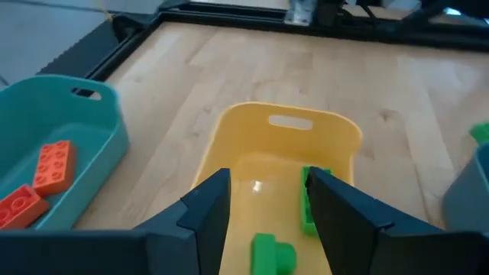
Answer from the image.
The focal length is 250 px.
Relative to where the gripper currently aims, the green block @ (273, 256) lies 1.3 centimeters right and 10.9 centimeters down.
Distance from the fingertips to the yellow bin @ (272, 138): 18.6 centimeters.
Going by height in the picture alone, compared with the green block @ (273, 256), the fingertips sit higher.
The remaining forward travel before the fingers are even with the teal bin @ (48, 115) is 22.2 centimeters.
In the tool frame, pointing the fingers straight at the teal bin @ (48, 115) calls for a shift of 27.7 centimeters left and 2.6 centimeters down.
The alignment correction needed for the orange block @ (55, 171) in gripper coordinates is 22.6 centimeters left and 7.2 centimeters down.
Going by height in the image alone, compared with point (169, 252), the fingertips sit higher.
